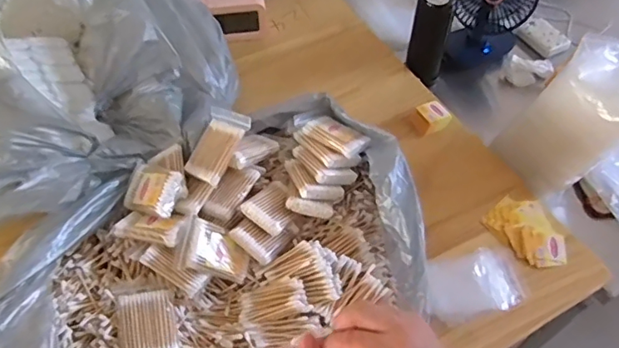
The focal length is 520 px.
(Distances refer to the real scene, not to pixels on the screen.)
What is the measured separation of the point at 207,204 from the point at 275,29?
48.8 cm

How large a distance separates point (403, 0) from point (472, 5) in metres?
0.259

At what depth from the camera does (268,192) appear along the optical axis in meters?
0.647

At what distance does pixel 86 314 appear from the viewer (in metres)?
0.571

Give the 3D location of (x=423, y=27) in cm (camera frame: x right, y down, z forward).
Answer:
(20.0, -25.7, 91.8)

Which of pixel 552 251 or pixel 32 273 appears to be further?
pixel 552 251

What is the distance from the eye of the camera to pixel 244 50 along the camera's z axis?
1.006 m

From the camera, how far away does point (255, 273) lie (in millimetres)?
617

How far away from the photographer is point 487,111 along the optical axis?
1140 millimetres

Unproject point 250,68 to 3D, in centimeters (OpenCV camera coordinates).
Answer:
(-11.6, -20.5, 102.0)

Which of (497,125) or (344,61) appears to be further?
(497,125)

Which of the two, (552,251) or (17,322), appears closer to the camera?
(17,322)

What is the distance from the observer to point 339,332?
43.5cm

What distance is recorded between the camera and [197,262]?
0.580 meters

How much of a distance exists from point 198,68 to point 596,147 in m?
0.564

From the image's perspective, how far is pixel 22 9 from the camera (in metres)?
0.770

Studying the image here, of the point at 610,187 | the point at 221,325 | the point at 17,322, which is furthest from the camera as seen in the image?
the point at 610,187

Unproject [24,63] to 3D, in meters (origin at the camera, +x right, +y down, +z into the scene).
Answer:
(-0.387, -0.150, 0.712)

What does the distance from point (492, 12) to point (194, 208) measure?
2.246 feet

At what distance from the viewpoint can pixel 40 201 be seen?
56.6cm

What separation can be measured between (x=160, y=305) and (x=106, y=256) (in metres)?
0.105

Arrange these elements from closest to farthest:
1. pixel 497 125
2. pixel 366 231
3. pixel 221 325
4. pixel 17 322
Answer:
pixel 17 322 < pixel 221 325 < pixel 366 231 < pixel 497 125

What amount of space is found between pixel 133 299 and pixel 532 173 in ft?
2.012
